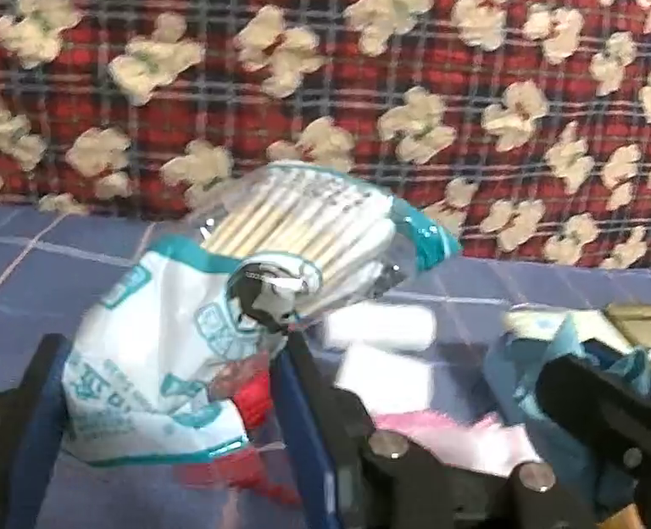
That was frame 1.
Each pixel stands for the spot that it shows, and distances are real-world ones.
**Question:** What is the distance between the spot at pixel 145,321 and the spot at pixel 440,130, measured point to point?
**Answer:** 41.7 cm

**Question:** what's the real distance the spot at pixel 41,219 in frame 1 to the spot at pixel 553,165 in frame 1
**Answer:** 53.1 cm

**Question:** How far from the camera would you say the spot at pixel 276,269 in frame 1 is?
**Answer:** 10.8 cm

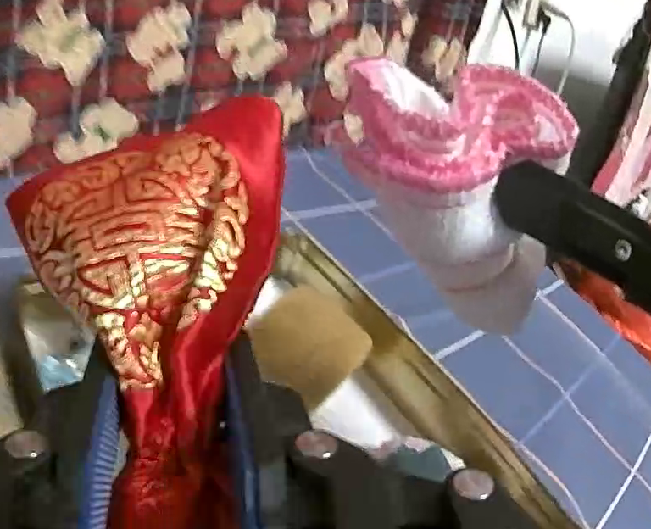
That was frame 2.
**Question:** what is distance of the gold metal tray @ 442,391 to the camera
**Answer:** 28.4 cm

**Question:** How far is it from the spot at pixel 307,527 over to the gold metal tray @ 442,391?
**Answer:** 22.4 cm

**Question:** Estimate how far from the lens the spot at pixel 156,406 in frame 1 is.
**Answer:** 9.7 cm

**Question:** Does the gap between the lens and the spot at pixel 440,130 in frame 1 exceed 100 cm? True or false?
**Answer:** False

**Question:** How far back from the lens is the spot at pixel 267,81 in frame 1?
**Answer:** 41.5 cm

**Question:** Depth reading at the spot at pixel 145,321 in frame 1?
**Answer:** 10.4 cm

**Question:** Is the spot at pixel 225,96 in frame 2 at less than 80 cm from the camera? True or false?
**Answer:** True

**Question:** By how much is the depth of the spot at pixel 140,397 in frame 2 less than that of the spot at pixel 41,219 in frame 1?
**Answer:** 33.1 cm

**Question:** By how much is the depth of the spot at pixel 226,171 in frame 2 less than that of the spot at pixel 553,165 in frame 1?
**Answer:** 41.0 cm

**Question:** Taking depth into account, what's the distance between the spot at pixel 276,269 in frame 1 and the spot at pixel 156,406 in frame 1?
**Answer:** 3.7 cm

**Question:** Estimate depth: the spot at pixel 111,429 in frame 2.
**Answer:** 8.7 cm

